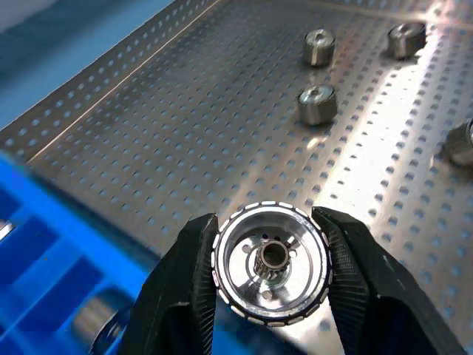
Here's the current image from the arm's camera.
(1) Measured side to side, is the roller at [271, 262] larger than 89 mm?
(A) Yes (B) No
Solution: (B)
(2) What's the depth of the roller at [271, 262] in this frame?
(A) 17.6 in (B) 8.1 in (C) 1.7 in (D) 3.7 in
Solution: (D)
